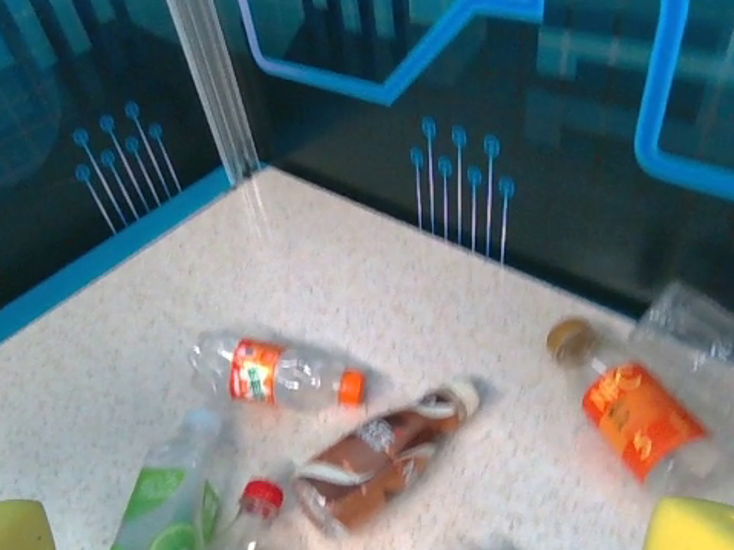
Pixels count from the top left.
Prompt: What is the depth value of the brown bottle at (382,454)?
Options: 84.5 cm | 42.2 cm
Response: 42.2 cm

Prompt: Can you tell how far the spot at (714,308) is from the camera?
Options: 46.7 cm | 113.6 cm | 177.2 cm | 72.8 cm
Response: 46.7 cm

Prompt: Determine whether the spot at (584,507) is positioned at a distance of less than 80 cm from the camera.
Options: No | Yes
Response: Yes

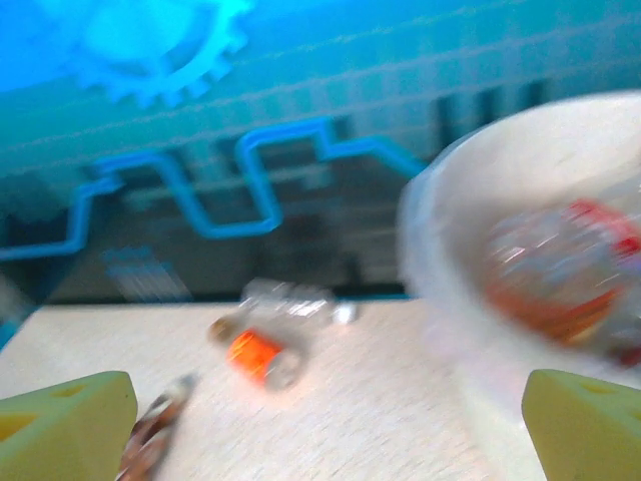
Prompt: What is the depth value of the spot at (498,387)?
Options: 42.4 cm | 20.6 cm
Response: 20.6 cm

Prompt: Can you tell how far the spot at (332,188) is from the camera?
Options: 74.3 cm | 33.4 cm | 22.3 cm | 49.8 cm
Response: 49.8 cm

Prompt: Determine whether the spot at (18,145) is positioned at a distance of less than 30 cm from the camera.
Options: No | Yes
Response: No

